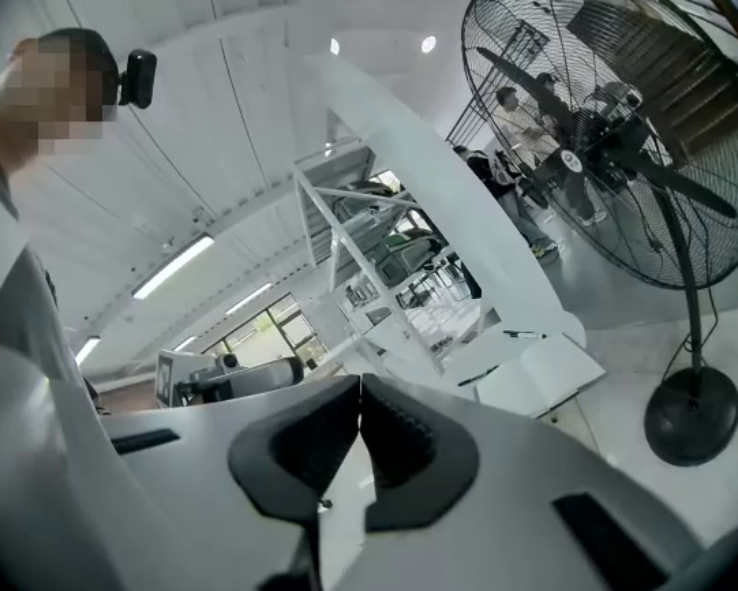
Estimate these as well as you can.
nearest pick (point (266,164), point (355,231)):
Point (355,231)
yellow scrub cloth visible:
0
point (333,330) depth:
503 centimeters
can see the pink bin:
0
point (444,157)-the notebook closer to camera:
The notebook
